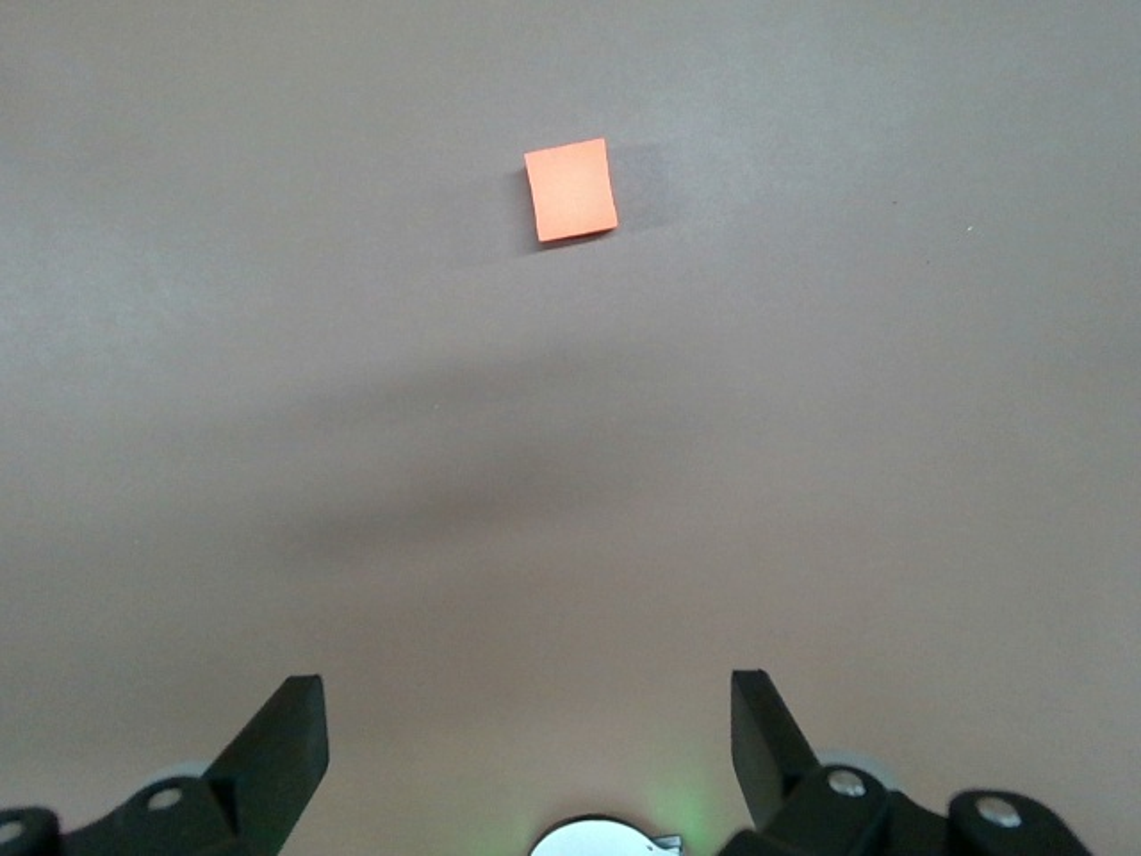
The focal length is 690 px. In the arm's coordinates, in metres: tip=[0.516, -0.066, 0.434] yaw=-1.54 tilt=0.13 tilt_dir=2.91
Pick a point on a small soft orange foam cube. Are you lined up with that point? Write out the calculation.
Small soft orange foam cube: pixel (567, 177)
Going straight down, the gripper lands at: (574, 378)
Error right in the picture ≈ -0.002 m
Error up in the picture ≈ 0.158 m
Picture right, in the arm's axes = (cos(yaw), sin(yaw)) = (cos(-1.54), sin(-1.54)) = (0.031, -1.000)
Picture up, in the arm's axes = (-sin(yaw), cos(yaw)) = (1.000, 0.031)
Move = error right * picture right + error up * picture up = -0.002 * (0.031, -1.000) + 0.158 * (1.000, 0.031) = (0.158, 0.007) m
Target = tip + move = (0.516, -0.066) + (0.158, 0.007) = (0.674, -0.059) m
Distance to move = sqrt(0.158^2 + 0.007^2) = 0.158 m
Lined up (within 0.02 m)? 0.158 >= 0.02, so no
